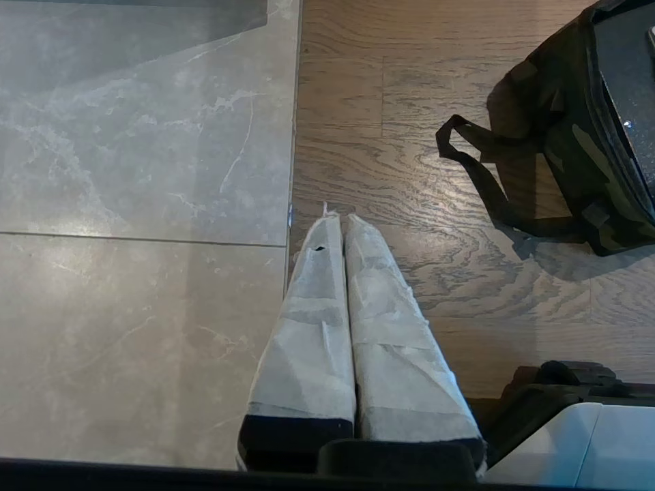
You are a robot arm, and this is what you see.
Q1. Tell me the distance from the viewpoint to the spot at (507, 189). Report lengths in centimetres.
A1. Roughly 63.0 centimetres from the viewpoint.

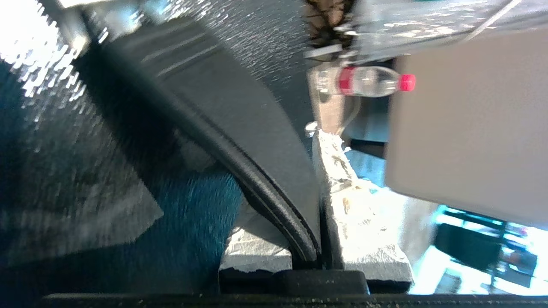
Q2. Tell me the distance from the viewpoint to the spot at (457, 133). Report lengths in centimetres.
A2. Roughly 59.3 centimetres from the viewpoint.

